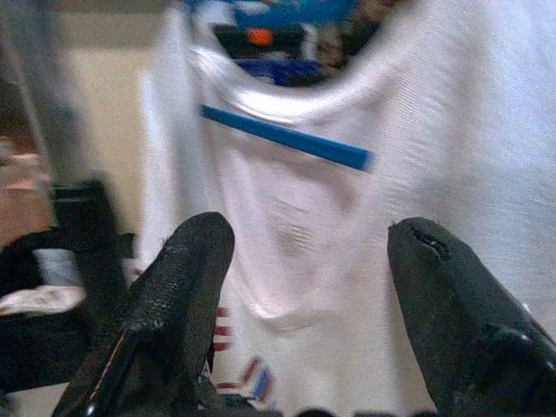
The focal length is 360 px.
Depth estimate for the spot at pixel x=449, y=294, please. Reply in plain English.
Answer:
In camera coordinates, the spot at pixel x=449, y=294 has a depth of 6.8 centimeters.
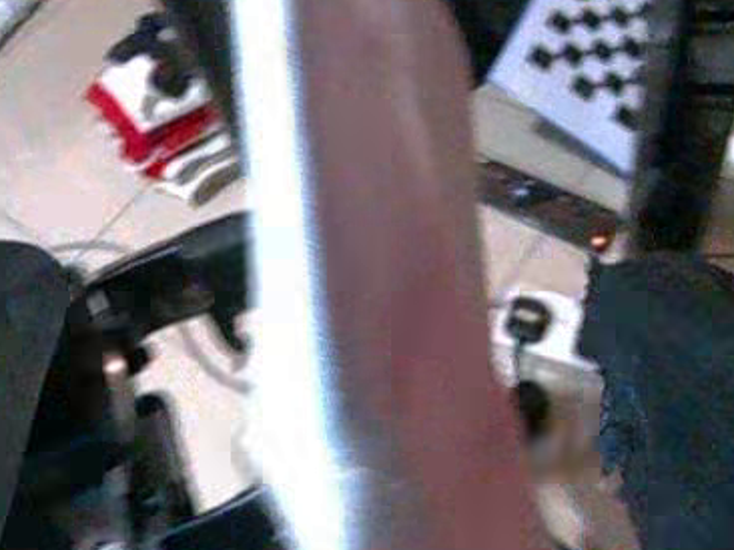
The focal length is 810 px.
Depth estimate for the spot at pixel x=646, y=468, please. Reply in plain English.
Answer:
In camera coordinates, the spot at pixel x=646, y=468 has a depth of 9.1 centimeters.
